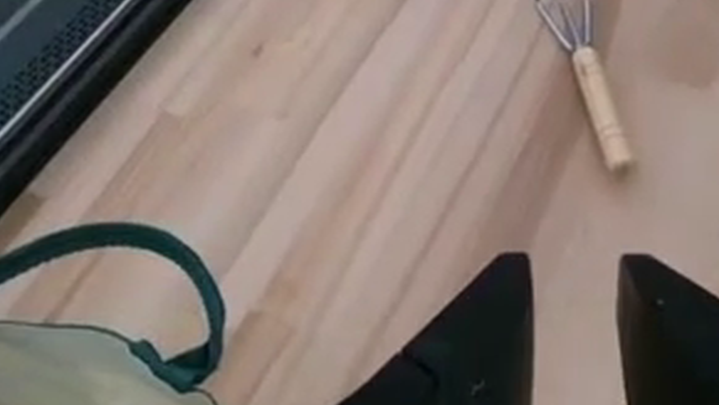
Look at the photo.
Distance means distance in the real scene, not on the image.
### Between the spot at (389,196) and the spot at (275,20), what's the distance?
About 15.9 cm

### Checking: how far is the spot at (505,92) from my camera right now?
About 48.7 cm

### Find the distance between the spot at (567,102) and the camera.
About 47.8 cm

